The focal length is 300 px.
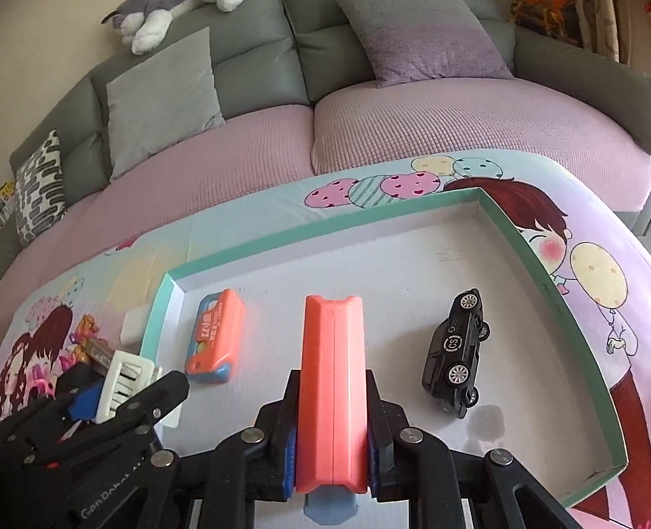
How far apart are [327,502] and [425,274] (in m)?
0.172

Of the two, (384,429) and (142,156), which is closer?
(384,429)

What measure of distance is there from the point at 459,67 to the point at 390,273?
2.380 feet

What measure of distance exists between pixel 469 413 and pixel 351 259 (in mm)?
147

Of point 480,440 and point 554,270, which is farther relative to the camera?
point 554,270

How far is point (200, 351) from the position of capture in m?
0.190

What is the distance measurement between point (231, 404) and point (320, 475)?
13.2 centimetres

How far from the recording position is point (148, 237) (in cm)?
38.2

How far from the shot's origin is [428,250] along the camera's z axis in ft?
0.745

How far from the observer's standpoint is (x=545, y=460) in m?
0.103

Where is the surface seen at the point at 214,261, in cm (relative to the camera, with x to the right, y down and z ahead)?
(-9.8, -0.4, 25.1)

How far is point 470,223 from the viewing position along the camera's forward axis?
9.23 inches

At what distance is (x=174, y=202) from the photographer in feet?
1.510

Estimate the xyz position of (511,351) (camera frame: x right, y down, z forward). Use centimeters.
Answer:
(11.6, 5.1, 15.4)

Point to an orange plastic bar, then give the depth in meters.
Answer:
[333, 386], 0.084 meters

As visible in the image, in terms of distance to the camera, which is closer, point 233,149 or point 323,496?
point 323,496

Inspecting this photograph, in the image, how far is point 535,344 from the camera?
15.1cm

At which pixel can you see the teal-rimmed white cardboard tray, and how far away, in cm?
(539, 314), 16.2 cm

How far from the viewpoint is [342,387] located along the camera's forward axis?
84mm
